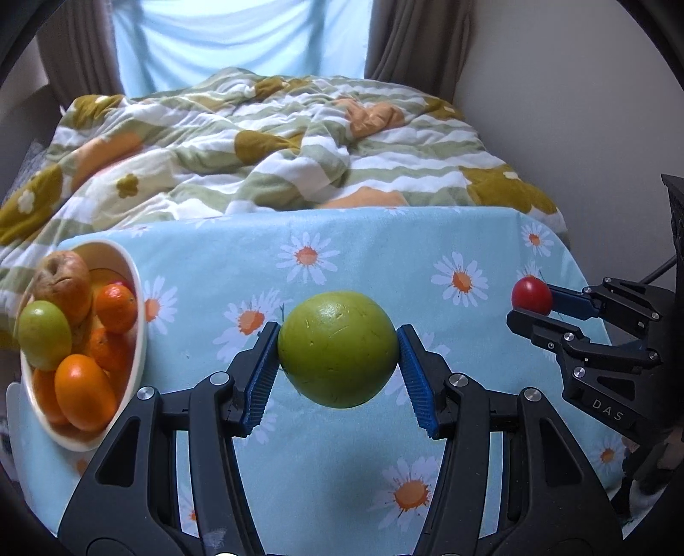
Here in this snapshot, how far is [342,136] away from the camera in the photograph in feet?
2.041

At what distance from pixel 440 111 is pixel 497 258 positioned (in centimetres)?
82.6

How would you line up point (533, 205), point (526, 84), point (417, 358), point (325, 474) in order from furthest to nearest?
point (526, 84)
point (533, 205)
point (325, 474)
point (417, 358)

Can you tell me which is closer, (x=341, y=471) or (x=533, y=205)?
(x=341, y=471)

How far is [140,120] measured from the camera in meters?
0.515

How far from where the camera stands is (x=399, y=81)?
1053mm

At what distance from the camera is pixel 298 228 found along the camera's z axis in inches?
9.74

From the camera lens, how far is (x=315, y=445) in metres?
0.148

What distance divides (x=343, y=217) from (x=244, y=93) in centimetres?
82.8

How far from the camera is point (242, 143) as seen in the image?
21.40 inches

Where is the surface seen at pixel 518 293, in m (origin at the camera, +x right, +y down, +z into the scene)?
(0.120, 0.021, 0.147)

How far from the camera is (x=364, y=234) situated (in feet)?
0.826

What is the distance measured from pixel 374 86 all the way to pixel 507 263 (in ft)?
3.254

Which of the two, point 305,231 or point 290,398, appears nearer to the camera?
point 290,398

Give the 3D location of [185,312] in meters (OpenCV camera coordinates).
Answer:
(-0.129, 0.042, 0.190)

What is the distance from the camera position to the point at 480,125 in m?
0.901

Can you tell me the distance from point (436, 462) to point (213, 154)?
2.220 ft

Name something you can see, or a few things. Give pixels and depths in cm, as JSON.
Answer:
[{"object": "daisy-print tablecloth", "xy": [428, 248], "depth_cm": 25.0}, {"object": "white bowl", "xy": [140, 342], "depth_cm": 13.7}, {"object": "red fruit", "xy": [531, 295], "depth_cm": 14.1}, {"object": "large green apple", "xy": [338, 347], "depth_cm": 9.1}]
